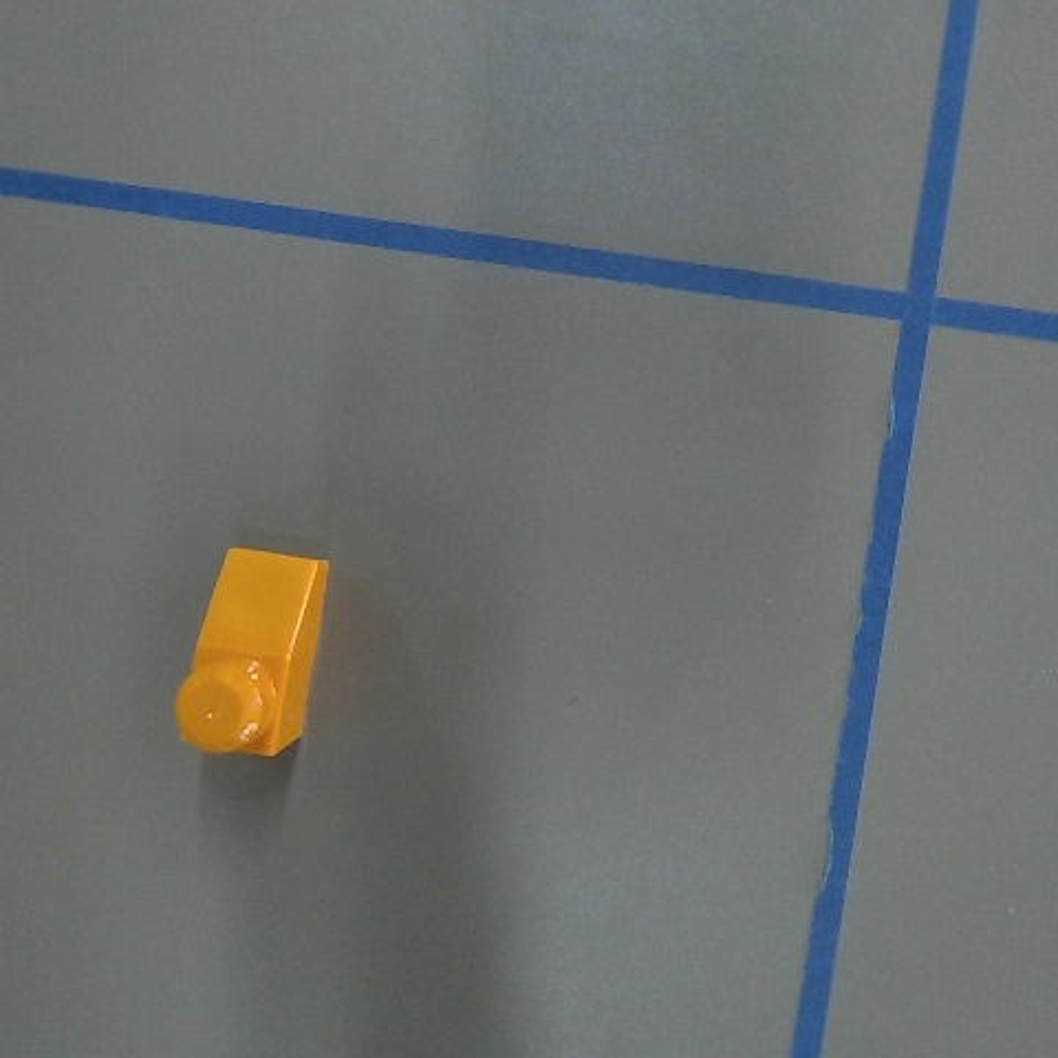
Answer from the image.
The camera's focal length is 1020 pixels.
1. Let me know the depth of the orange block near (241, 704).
30.8 centimetres
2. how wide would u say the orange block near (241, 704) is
4.0 centimetres
